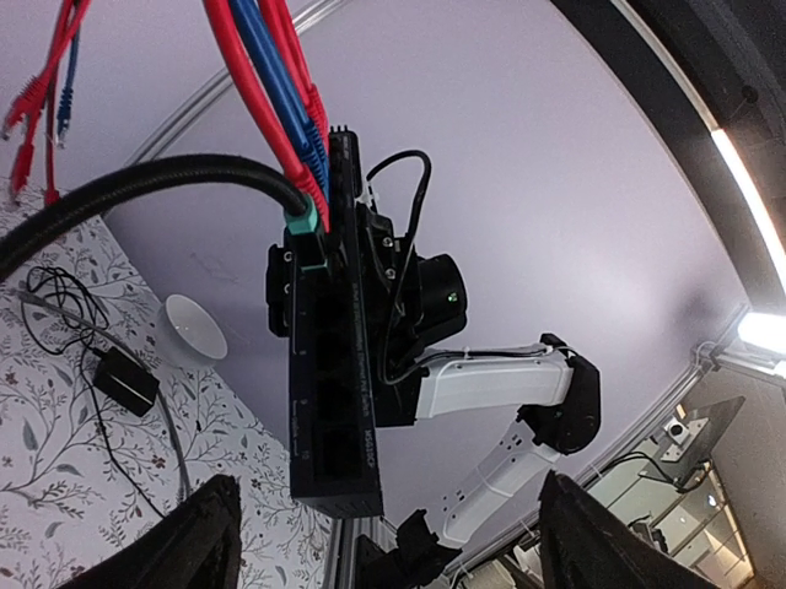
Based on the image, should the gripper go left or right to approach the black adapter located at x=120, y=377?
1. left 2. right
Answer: 1. left
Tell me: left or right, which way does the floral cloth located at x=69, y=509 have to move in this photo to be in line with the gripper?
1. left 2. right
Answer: 2. right
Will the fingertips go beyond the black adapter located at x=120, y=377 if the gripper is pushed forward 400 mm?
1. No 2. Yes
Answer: 2. Yes
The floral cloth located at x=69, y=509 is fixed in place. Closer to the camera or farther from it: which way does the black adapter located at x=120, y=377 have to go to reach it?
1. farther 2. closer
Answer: 2. closer
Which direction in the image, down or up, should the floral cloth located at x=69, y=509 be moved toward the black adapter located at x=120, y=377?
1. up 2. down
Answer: 1. up
